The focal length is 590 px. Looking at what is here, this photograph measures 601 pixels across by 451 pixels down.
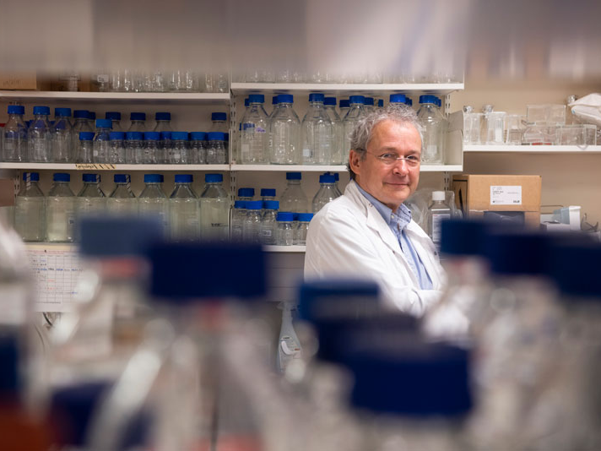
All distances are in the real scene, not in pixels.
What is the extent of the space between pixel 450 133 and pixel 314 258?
129 cm

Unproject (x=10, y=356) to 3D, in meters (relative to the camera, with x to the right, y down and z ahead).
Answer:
(-0.14, 0.06, 0.27)

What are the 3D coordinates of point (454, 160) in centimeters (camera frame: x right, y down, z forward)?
(76, -32, 293)

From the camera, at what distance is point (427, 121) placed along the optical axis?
9.99 feet

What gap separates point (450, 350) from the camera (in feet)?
0.93

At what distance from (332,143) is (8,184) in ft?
4.96

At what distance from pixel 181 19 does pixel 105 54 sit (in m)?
0.24

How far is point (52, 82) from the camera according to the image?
298 centimetres

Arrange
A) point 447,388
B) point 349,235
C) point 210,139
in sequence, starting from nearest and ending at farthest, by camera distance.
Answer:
point 447,388, point 349,235, point 210,139

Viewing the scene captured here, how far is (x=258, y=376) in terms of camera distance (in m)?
0.36

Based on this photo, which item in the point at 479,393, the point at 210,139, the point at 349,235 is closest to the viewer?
the point at 479,393

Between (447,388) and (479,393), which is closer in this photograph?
(447,388)

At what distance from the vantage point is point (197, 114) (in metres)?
3.17

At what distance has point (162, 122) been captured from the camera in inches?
123

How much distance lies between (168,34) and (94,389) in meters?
0.55

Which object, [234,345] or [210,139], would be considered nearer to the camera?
[234,345]

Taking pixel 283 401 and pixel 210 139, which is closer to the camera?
pixel 283 401

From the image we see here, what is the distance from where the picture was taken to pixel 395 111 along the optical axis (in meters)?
2.36

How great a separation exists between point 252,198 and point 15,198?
1239mm

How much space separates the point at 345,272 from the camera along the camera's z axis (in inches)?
74.2

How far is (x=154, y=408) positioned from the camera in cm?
33

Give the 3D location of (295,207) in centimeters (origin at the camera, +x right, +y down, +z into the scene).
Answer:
(-2, -10, 313)

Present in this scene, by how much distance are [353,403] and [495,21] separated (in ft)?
1.93
